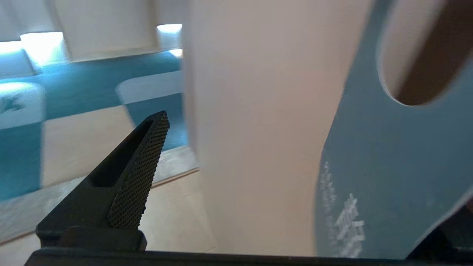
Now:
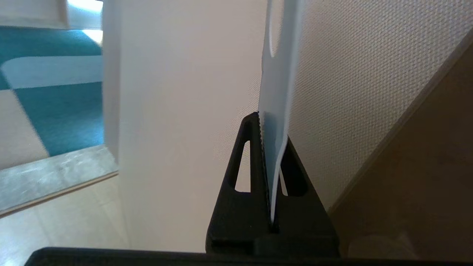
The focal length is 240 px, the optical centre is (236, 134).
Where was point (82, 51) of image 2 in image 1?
[170, 68]
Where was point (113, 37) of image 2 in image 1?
[190, 50]
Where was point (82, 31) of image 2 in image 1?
[170, 51]
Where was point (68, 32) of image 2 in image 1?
[160, 54]
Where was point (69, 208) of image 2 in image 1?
[162, 197]
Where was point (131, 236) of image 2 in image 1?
[209, 223]
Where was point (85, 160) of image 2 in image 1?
[173, 158]
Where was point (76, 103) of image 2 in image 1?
[166, 112]
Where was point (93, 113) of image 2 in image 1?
[179, 119]
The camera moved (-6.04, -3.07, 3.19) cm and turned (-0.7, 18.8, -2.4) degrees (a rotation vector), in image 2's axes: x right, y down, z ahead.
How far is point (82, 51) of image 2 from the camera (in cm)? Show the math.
In image 1: (170, 68)
Lens distortion: small
Without the rotation = (170, 68) rotated by (0.7, -18.8, 2.4) degrees = (76, 49)
Parallax in x = 76 - 82 = -6 px, too small to triangulate
Depth: about 212.2 cm
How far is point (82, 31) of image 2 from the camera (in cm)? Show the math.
In image 1: (170, 51)
Lens distortion: small
Without the rotation = (170, 51) rotated by (0.7, -18.8, 2.4) degrees = (77, 29)
Parallax in x = 77 - 82 = -5 px, too small to triangulate
Depth: about 247.0 cm
